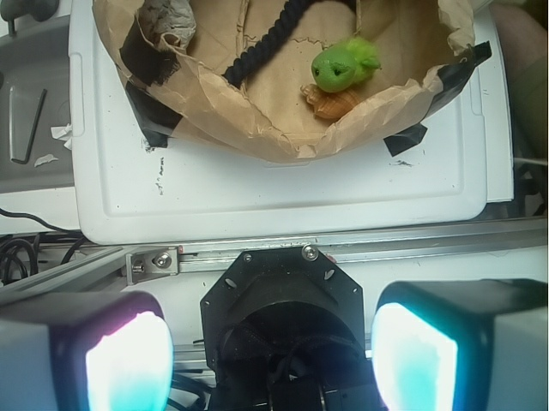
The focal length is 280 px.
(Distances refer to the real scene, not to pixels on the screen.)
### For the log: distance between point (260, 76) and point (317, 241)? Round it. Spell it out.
seventeen centimetres

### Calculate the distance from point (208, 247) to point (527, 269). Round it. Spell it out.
thirty-five centimetres

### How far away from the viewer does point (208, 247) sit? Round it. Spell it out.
twenty-nine centimetres

